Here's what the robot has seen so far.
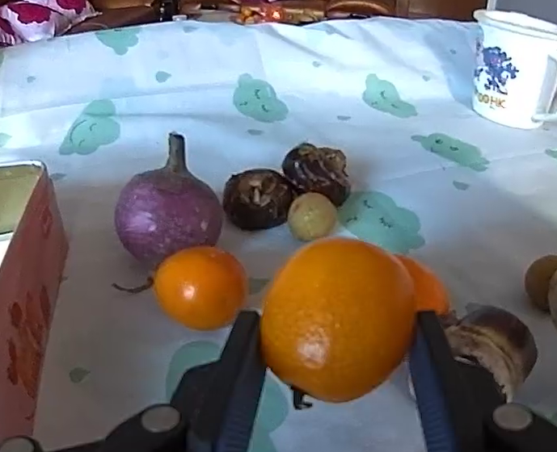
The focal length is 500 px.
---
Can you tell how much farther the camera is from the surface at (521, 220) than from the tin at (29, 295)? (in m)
about 0.093 m
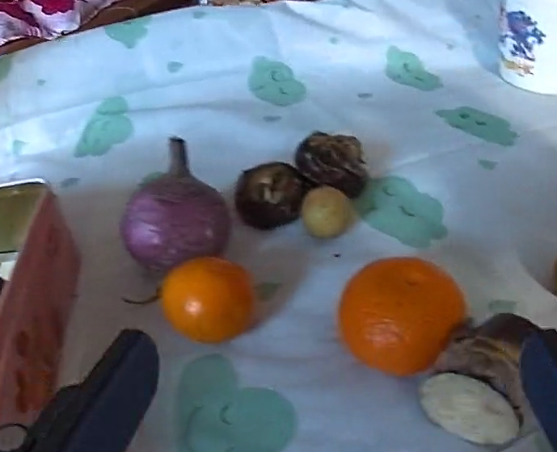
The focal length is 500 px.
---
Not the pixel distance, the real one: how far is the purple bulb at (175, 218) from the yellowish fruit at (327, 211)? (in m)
about 0.073 m
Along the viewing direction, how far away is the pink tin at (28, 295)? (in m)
about 0.180 m
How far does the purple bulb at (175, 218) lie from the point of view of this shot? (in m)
about 0.208 m
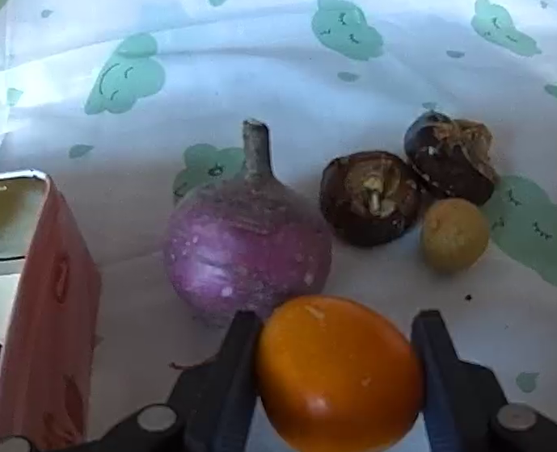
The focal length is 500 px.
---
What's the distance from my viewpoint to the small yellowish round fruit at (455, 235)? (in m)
about 0.161 m
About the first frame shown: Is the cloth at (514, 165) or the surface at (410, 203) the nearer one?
the surface at (410, 203)
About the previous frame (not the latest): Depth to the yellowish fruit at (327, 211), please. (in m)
about 0.236 m
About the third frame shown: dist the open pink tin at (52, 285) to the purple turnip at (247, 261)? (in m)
about 0.059 m
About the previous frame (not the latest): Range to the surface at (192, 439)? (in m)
about 0.163 m
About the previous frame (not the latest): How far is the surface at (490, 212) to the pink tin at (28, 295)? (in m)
about 0.227 m
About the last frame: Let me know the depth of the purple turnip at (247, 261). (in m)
about 0.133 m
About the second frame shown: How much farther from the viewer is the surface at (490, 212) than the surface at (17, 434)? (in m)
about 0.174 m
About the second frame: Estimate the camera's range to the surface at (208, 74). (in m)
about 0.400 m
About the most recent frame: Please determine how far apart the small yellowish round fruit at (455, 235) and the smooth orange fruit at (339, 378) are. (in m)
about 0.089 m
